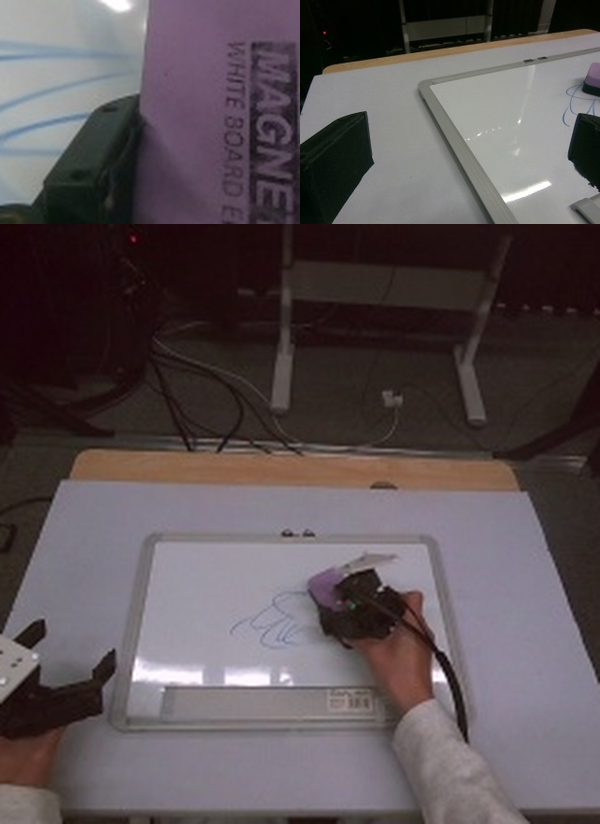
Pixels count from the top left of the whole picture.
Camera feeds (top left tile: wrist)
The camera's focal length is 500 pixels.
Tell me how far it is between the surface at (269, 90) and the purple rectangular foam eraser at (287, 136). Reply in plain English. The distance of the surface at (269, 90) from the purple rectangular foam eraser at (287, 136) is about 8 millimeters.
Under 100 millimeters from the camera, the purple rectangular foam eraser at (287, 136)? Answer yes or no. yes
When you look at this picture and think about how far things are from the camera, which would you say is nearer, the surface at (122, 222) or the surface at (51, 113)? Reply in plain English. Of the surface at (122, 222) and the surface at (51, 113), the lower depth value goes to the surface at (122, 222).
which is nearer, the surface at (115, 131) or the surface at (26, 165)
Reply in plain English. When the surface at (115, 131) and the surface at (26, 165) are compared by distance to the camera, the closer is the surface at (115, 131).
